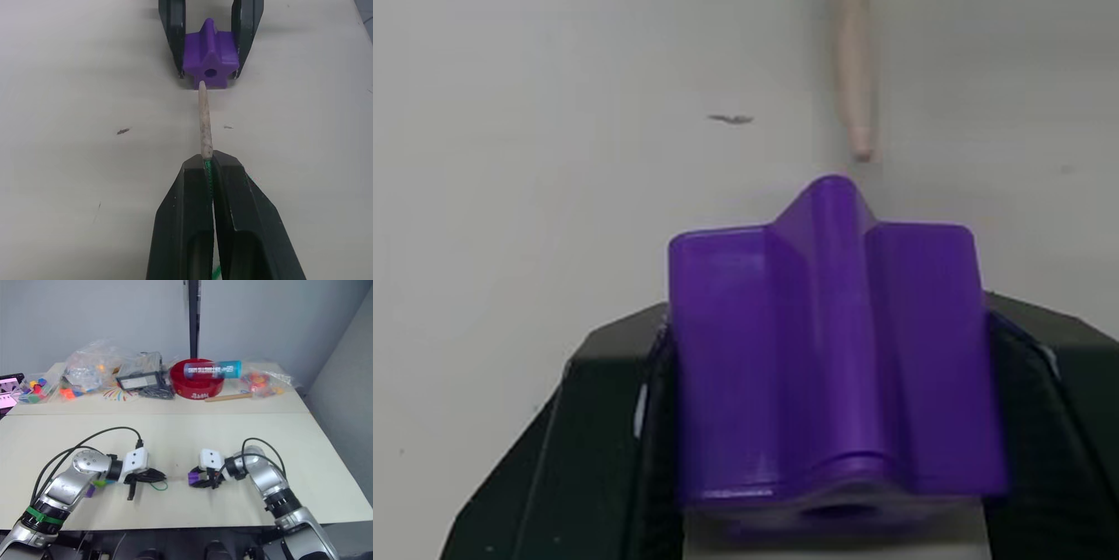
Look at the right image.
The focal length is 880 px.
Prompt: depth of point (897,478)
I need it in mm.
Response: 73 mm.

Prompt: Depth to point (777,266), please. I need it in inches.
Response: 3.4 in.

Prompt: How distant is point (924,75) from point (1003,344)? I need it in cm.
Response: 5.3 cm.

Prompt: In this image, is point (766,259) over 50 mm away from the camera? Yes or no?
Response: Yes.

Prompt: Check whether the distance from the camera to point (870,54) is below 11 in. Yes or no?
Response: Yes.

